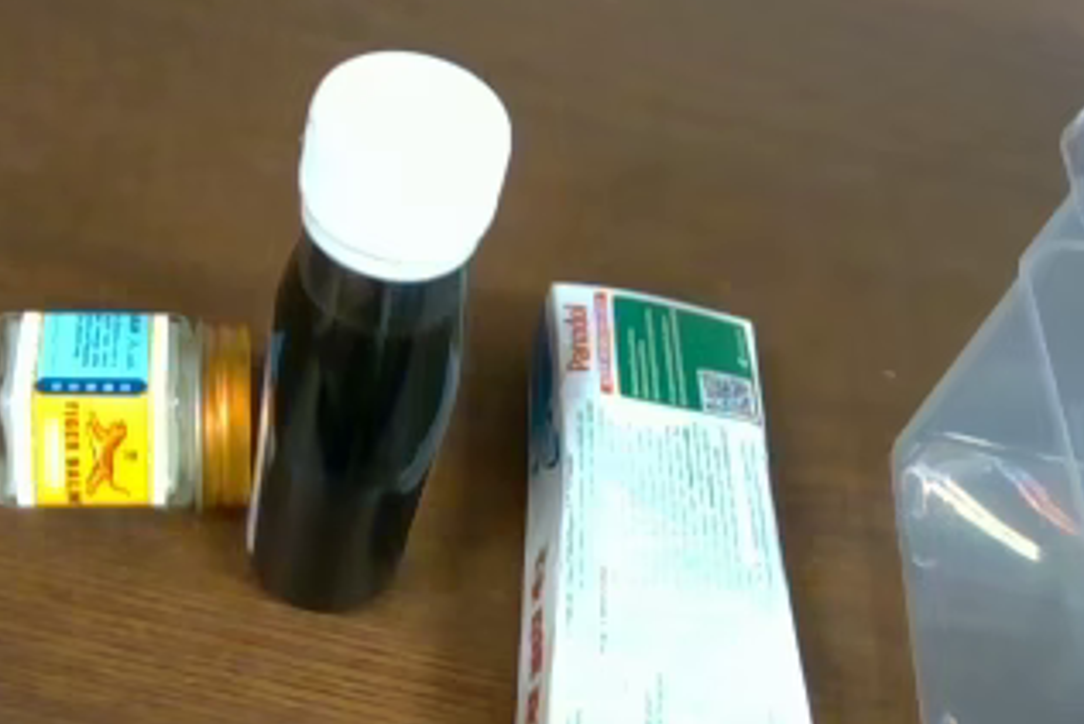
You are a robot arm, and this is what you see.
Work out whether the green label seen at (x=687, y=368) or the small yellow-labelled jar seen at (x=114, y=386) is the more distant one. The green label
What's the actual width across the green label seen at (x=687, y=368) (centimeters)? Around 3.4 cm
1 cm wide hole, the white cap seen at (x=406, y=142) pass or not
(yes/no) No
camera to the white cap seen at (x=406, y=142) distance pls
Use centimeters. Around 16.0 cm
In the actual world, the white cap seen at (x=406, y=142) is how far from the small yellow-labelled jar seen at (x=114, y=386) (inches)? Around 3.2 in
